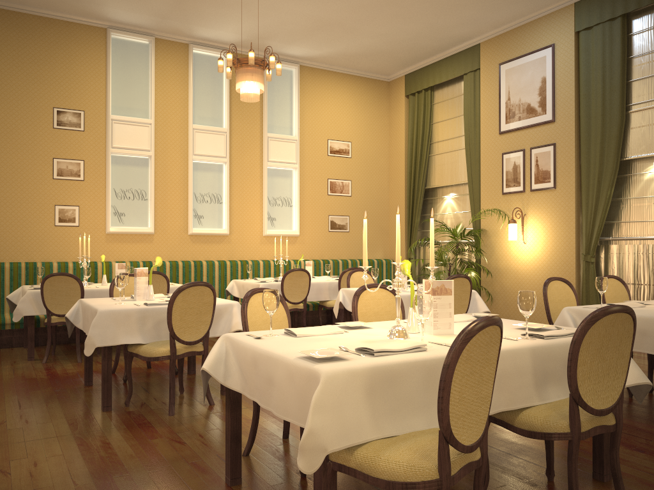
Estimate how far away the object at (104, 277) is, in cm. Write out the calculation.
Edge pixels: (101, 255), (104, 285)
Real span ≈ 37.5 cm
Apparent span = sqrt((104 - 101)^2 + (285 - 255)^2) = 30 px
Focal length ≈ 570 px
Depth = focal length * real span / apparent span = 570 * 37.5 / 30 = 712.5 cm
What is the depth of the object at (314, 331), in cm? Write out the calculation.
Edge pixels: (284, 333), (342, 328)
Real span ≈ 29.4 cm
Apparent span = sqrt((342 - 284)^2 + (333 - 328)^2) = 58 px
Depth = focal length * real span / apparent span = 570 * 29.4 / 58 = 288.9 cm
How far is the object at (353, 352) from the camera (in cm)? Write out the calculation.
Edge pixels: (338, 347), (365, 356)
Real span ≈ 11.5 cm
Apparent span = sqrt((365 - 338)^2 + (356 - 347)^2) = 28 px
Depth = focal length * real span / apparent span = 570 * 11.5 / 28 = 234.1 cm
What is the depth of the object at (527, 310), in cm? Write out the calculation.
Edge pixels: (526, 290), (526, 340)
Real span ≈ 23.7 cm
Apparent span = 340 - 290 = 50 px
Depth = focal length * real span / apparent span = 570 * 23.7 / 50 = 270.2 cm
